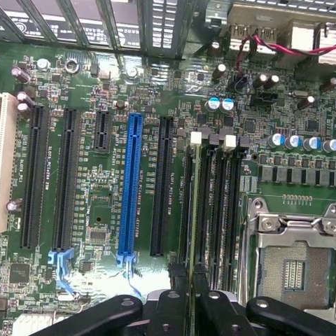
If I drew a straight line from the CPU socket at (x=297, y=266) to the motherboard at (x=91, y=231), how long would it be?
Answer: 14.2 cm
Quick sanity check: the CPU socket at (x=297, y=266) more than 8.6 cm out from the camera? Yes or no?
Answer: yes
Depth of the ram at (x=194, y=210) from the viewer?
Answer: 17.5 cm
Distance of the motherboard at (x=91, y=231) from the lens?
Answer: 18.2 cm
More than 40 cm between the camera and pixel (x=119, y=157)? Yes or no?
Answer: no
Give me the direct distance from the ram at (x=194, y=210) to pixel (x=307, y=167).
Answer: 8.9 cm
